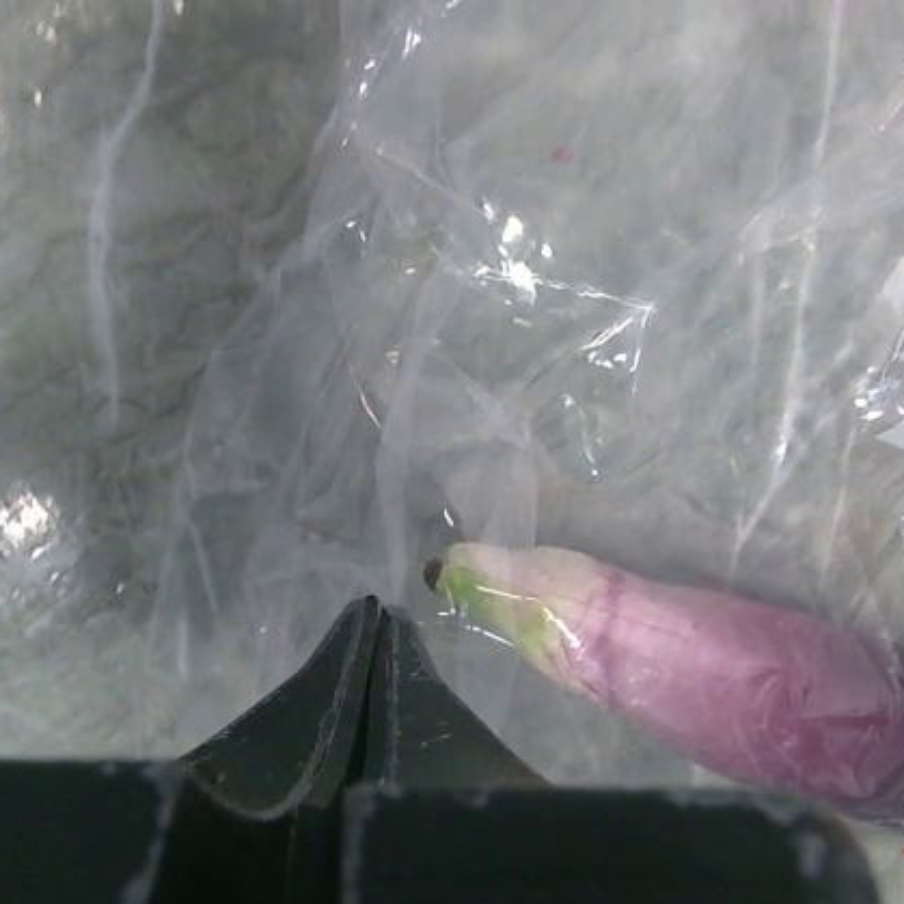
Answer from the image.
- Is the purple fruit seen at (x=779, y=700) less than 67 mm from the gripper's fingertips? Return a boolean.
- false
